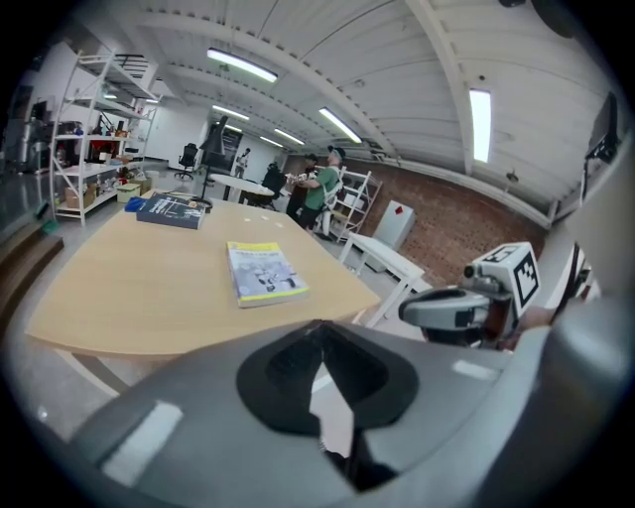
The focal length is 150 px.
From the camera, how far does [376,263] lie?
125.99 inches

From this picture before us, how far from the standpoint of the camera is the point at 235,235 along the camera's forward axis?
571 millimetres

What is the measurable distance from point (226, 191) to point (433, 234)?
3.991 meters

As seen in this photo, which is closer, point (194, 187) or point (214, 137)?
point (214, 137)

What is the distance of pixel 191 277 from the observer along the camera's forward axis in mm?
301

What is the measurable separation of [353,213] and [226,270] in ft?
14.388

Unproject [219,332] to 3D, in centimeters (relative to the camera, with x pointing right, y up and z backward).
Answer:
(-18.4, -15.6, -23.1)

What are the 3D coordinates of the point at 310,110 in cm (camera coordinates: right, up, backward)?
(-20.6, 361.8, -305.0)

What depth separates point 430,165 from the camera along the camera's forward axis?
296.9cm

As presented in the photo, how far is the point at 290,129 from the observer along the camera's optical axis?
4.694 meters

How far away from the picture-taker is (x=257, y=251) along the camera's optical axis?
0.488 metres

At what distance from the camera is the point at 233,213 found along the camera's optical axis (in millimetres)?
767

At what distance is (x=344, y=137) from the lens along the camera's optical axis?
376.4 centimetres

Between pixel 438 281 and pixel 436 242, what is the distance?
81.5 centimetres

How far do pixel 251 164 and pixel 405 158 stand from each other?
5.492m

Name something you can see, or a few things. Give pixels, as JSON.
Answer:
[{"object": "table", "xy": [129, 287]}]

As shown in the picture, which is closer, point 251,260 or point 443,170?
point 251,260

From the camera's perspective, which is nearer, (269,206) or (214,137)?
(214,137)
